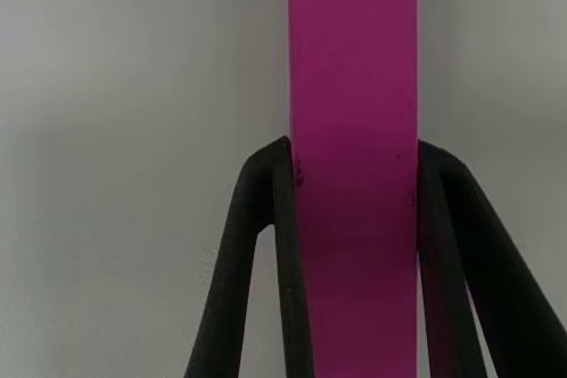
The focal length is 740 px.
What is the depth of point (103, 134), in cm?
13.0
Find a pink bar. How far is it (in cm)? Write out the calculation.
Location: (350, 134)
Edges: (293, 159), (418, 158)
Size in pixels = √((418 - 293)² + (159 - 158)²) = 125 px
Actual size ≈ 1.9 cm
Distance from the camera = focal length × actual size / size in pixels = 740 × 1.9 / 125 = 11.2 cm
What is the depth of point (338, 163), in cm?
11.0
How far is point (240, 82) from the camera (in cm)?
12.9
